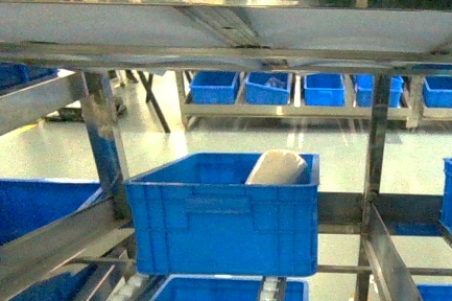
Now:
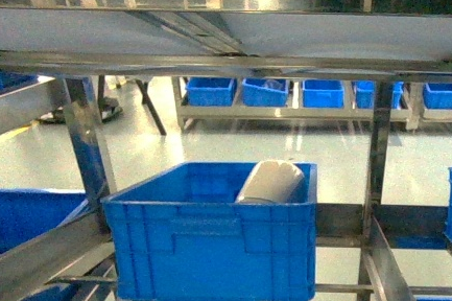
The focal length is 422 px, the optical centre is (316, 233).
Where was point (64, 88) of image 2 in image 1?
[82, 82]
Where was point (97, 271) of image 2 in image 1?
[112, 254]
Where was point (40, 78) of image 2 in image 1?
[60, 72]
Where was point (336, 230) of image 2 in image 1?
[337, 218]
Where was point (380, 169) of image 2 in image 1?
[378, 161]
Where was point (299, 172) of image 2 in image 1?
[302, 162]
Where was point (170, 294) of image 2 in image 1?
[185, 269]
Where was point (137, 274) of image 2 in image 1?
[154, 250]
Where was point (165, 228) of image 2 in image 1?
[181, 207]
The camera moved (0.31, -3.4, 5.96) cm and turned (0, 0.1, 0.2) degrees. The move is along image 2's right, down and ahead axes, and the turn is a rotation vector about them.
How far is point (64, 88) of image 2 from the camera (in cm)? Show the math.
Same point in image 1: (82, 82)
Lens distortion: small
Without the rotation = (82, 82) rotated by (0, -0.1, -0.2) degrees = (81, 83)
Parallax in x = 81 − 64 = 17 px
Pixels from centre = 81 − 316 = -235 px
Depth = (focal length × move right − pixels from centre × move ahead) / parallax = (422 × 0.31 − (-235) × 5.96) / 17 = (130.82 − (-1400.6)) / 17 = 1531.42 / 17 = 90.1 cm
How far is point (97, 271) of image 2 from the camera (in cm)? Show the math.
Same point in image 1: (112, 254)
Lens distortion: small
Without the rotation = (112, 254) rotated by (0, -0.1, -0.2) degrees = (111, 255)
Parallax in y = 255 − 271 = -16 px
Pixels from centre = 255 − 233 = 22 px
Depth = (focal length × move down − pixels from centre × move ahead) / parallax = (422 × (-3.4) − 22 × 5.96) / (-16) = (-1434.8 − 131.12) / (-16) = -1565.92 / (-16) = 97.9 cm
